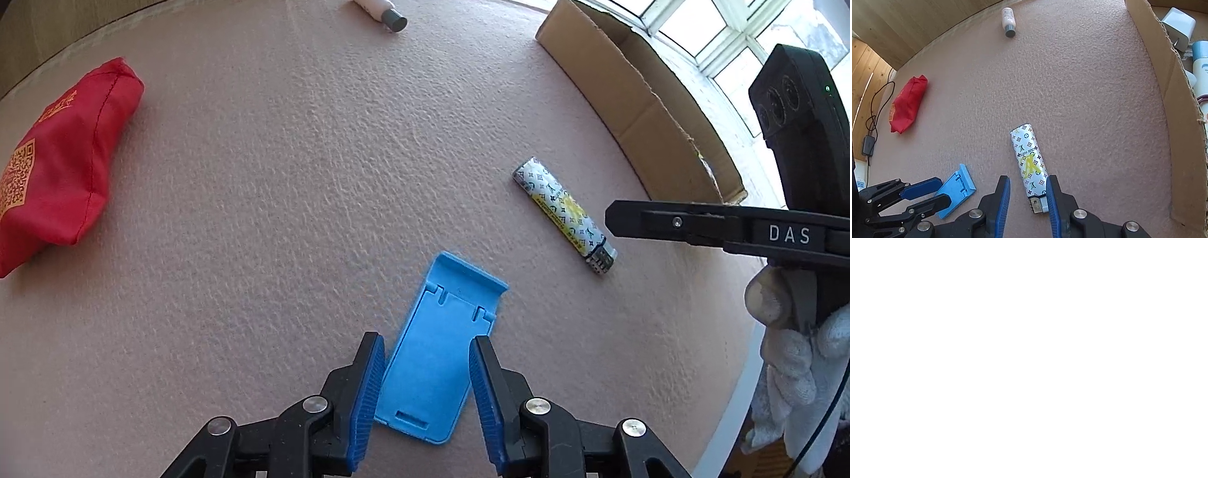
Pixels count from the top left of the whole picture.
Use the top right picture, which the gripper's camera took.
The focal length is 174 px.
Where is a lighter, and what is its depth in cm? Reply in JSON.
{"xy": [1029, 163], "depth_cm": 15.0}
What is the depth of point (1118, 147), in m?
0.130
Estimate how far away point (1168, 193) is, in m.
0.100
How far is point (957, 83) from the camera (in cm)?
25.4
